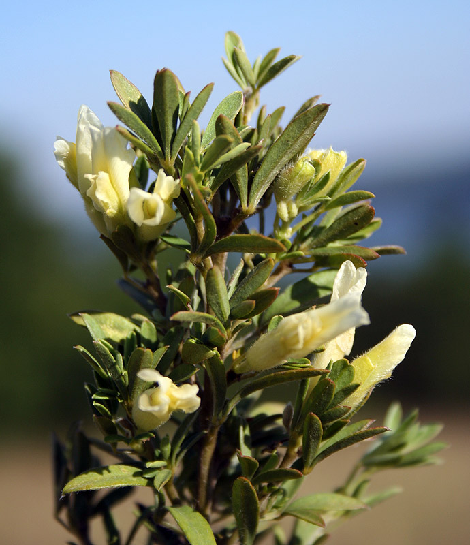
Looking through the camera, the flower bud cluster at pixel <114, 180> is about 4.9 inches away.
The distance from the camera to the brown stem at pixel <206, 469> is 5.4 inches.
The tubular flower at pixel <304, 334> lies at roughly 4.5 inches from the camera.
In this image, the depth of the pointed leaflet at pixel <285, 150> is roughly 4.9 inches.
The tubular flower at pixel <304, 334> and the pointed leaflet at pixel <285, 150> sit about 1.1 inches from each other.
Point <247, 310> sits 4.7 inches from the camera.
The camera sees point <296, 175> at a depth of 5.0 inches.
